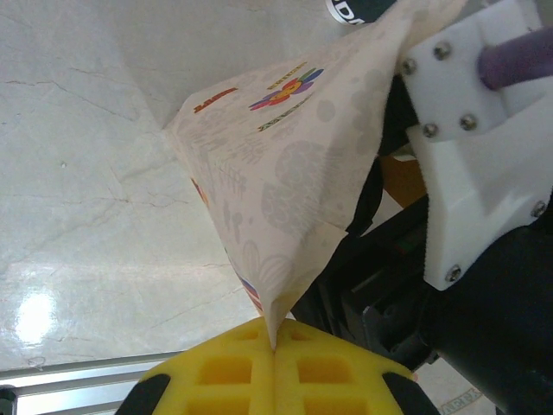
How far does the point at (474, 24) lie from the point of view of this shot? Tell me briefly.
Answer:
Maybe 6.4 centimetres.
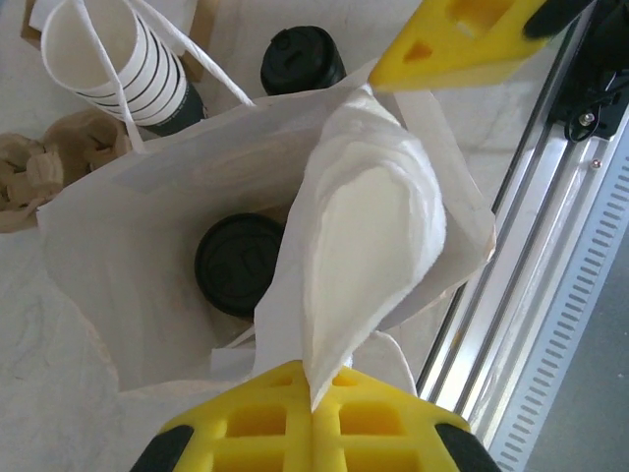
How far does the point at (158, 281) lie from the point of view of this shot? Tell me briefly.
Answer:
Maybe 29.2 centimetres.
